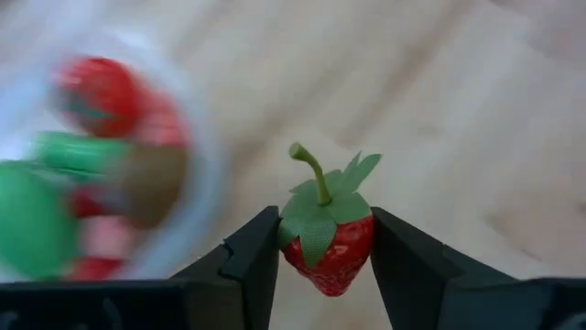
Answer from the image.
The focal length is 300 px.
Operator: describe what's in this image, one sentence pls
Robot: A black two-finger gripper holds a red strawberry with green leaves and a stem above a blurry wood-look surface, with a pale bowl of red, green and brown items out of focus on the left.
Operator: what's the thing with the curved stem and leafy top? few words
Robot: a strawberry
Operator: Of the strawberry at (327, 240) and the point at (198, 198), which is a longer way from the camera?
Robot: the point at (198, 198)
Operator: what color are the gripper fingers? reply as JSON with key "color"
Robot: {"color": "black"}
